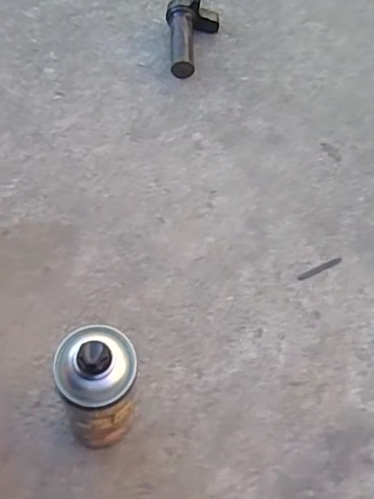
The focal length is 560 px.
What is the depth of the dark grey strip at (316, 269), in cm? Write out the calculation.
Edges: (297, 280), (341, 258)
Physical size ≈ 5.9 cm
Size in the image = sqrt((341 - 297)^2 + (280 - 258)^2) = 49 px
Depth = focal length * physical size / size in the image = 560 * 5.9 / 49 = 67.4 cm
